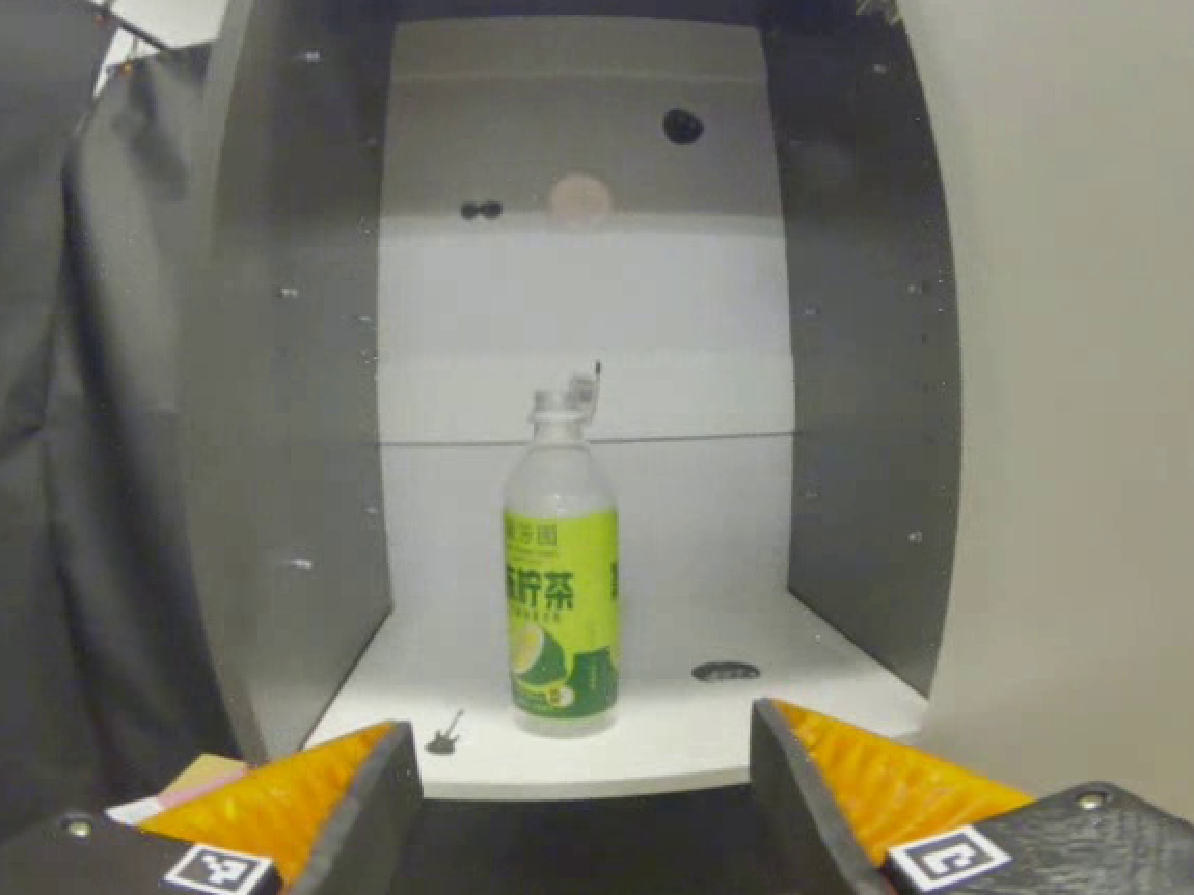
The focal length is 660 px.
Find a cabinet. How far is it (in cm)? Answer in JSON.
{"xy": [557, 302], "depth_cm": 59.0}
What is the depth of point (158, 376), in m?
0.88
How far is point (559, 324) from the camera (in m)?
0.59
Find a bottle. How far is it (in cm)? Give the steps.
Position in the image: (559, 582)
Endpoints: (504, 554), (618, 551)
Apparent span = √((618 − 504)² + (554 − 551)²) = 114 px
Real span ≈ 6.3 cm
Depth = focal length × real span ÷ apparent span = 660 × 6.3 ÷ 114 = 36.5 cm
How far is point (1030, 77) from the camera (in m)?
0.22
